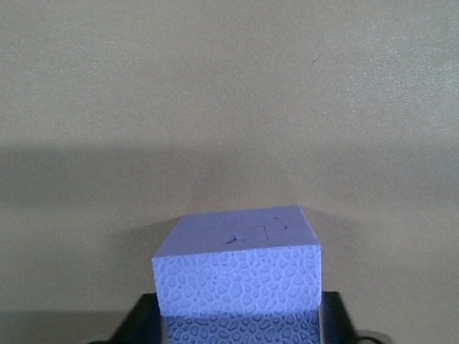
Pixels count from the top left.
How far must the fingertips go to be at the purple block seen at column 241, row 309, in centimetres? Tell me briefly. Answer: Roughly 3.2 cm.
